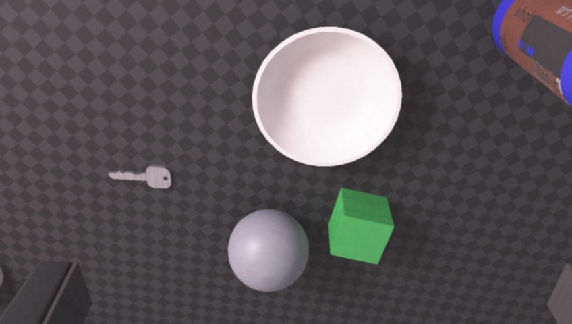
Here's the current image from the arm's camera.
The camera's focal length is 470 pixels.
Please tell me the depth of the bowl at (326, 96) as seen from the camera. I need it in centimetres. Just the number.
35
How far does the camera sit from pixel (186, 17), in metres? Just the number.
0.33
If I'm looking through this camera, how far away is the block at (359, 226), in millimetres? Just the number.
363
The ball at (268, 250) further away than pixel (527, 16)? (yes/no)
Yes
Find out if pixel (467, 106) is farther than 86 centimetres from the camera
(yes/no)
No
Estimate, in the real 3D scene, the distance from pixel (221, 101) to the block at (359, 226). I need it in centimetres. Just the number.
14
